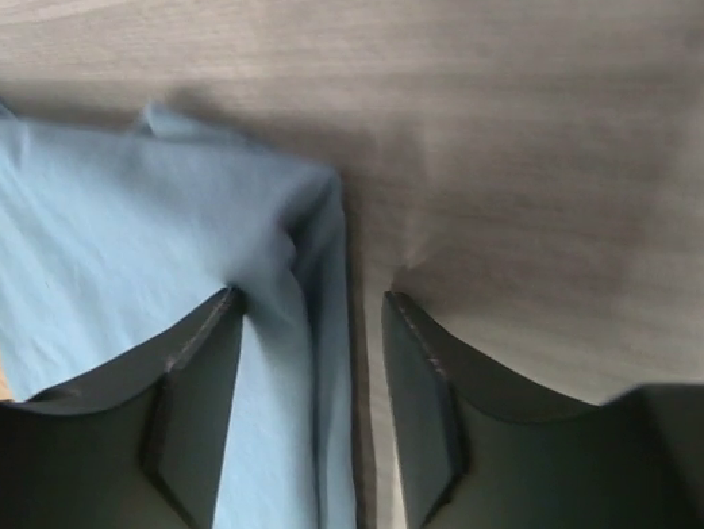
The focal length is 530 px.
Is the cloth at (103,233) within 3.4 cm of the gripper's line of approach? Return a boolean.
Answer: False
Robot self-check: advance 9 cm in gripper direction; still short of the cloth? Return a boolean.
Answer: False
